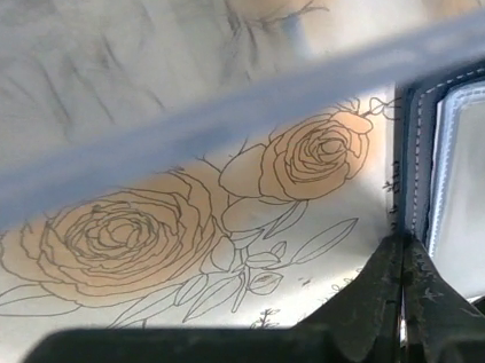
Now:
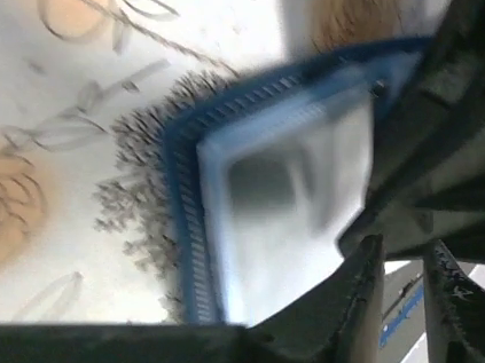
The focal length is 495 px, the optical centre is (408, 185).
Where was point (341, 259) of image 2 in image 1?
out of view
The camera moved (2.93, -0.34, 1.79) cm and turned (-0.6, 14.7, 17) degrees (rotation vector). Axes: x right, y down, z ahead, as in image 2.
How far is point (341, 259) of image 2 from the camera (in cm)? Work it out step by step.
Match in image 1: out of view, so can't triangulate
Depth ≈ 17.5 cm
